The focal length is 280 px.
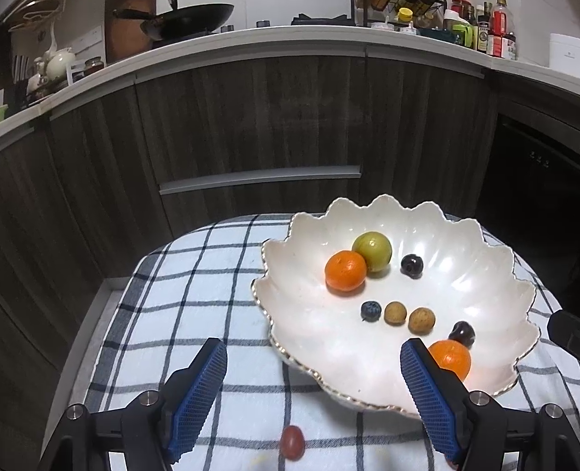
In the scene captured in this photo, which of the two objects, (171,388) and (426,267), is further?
(426,267)

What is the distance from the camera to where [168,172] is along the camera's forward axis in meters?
0.738

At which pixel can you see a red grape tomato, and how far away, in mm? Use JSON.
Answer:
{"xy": [292, 443], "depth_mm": 170}

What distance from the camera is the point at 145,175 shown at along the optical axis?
28.94 inches

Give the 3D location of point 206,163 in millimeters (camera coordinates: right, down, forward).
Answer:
(-228, -200, 732)

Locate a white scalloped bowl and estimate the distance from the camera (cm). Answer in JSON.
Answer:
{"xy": [478, 272], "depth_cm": 27.4}

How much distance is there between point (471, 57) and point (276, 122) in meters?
0.552

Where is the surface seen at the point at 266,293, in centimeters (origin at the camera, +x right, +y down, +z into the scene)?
(-2.1, 5.1, 24.6)

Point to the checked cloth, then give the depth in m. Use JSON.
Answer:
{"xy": [206, 286], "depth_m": 0.332}

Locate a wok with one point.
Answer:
[188, 17]

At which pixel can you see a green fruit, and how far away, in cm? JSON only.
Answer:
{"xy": [372, 250], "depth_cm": 30.3}

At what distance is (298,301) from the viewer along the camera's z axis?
0.938 feet

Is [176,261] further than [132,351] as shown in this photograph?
Yes

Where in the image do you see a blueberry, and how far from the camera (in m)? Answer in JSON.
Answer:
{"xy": [371, 310], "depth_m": 0.264}

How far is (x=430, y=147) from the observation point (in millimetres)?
709

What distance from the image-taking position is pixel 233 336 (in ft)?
0.890

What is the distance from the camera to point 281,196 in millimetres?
798

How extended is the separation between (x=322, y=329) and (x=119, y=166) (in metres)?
0.757

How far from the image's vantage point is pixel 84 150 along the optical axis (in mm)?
661

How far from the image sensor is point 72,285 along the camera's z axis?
2.439 feet

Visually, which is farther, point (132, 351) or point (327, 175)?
point (327, 175)

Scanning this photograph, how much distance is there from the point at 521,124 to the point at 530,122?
3.5cm

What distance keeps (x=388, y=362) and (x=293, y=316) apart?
10.0 centimetres
